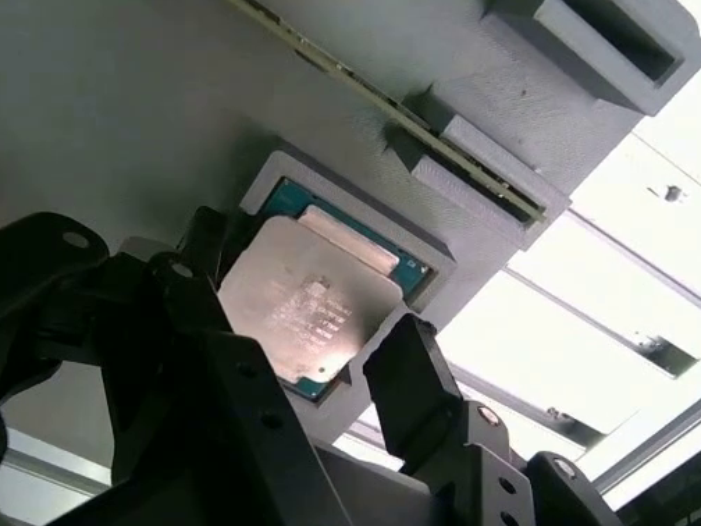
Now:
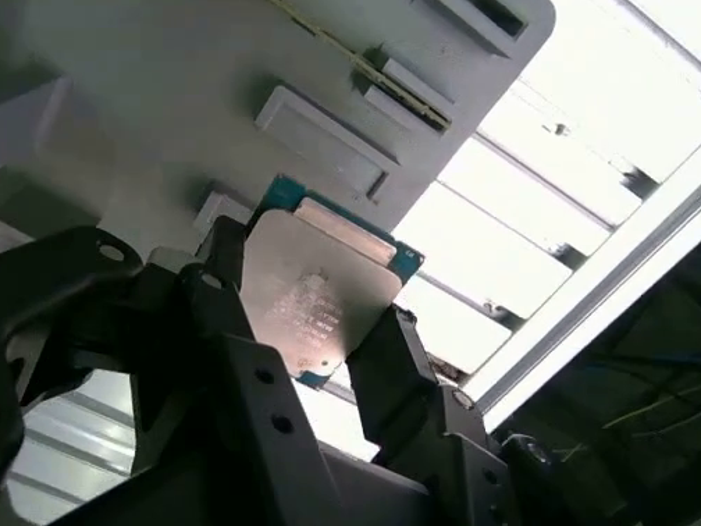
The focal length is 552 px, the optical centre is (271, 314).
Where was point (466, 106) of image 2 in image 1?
[554, 172]
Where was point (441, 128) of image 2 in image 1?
[527, 219]
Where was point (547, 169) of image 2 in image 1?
[651, 247]
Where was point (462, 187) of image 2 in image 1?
[535, 274]
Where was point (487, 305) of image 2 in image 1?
[552, 411]
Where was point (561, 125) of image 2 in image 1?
[674, 188]
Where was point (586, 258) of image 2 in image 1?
[693, 360]
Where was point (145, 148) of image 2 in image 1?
hidden
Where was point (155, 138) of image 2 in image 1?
[97, 219]
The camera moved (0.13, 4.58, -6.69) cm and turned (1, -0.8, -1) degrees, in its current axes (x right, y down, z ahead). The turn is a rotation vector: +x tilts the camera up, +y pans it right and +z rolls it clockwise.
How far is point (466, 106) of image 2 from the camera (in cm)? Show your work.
Same point in image 1: (554, 172)
Lens distortion: small
Corrected for the turn = (554, 172) rotated by (-1, 0.8, 1) degrees = (565, 186)
Disparity in x = 565 - 466 = 99 px
Pixels from centre = 565 - 271 = 294 px
Depth = (focal length · move right - pixels from centre · move ahead) / disparity = (552 · 0.13 - 294 · (-6.69)) / 99 = (71.76 - (-1966.86)) / 99 = 2038.62 / 99 = 20.6 cm
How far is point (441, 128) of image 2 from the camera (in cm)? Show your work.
Same point in image 1: (527, 219)
Lens distortion: small
Corrected for the turn = (527, 219) rotated by (-1, 0.8, 1) degrees = (537, 233)
Disparity in y = 233 - 128 = 105 px
Pixels from centre = 233 - 314 = -81 px
Depth = (focal length · move down - pixels from centre · move ahead) / disparity = (552 · 4.58 - (-81) · (-6.69)) / 105 = (2528.16 - 541.89) / 105 = 1986.27 / 105 = 18.9 cm
